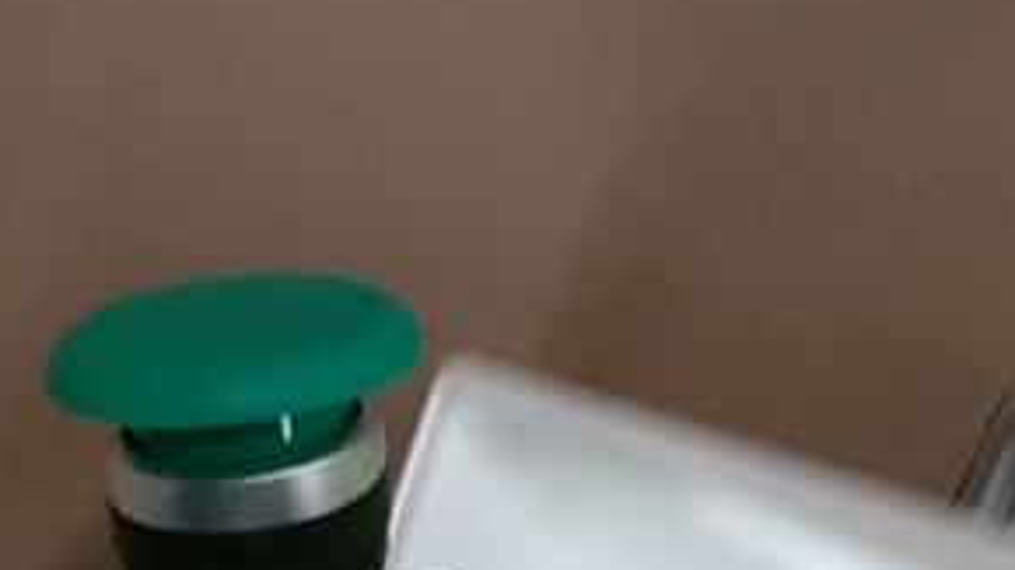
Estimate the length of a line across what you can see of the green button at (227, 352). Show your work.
Physical size ≈ 3.8 cm
Edges: (46, 376), (417, 329)
Size in pixels = √((417 − 46)² + (376 − 329)²) = 374 px
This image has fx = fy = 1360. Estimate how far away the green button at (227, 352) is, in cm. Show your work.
Depth = focal length × physical size ÷ size in pixels = 1360 × 3.8 ÷ 374 = 13.8 cm
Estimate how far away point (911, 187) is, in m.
0.313
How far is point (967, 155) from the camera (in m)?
0.311
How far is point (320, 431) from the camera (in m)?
0.134
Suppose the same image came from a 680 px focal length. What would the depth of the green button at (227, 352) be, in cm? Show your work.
Depth = focal length × physical size ÷ size in pixels = 680 × 3.8 ÷ 374 = 6.9 cm
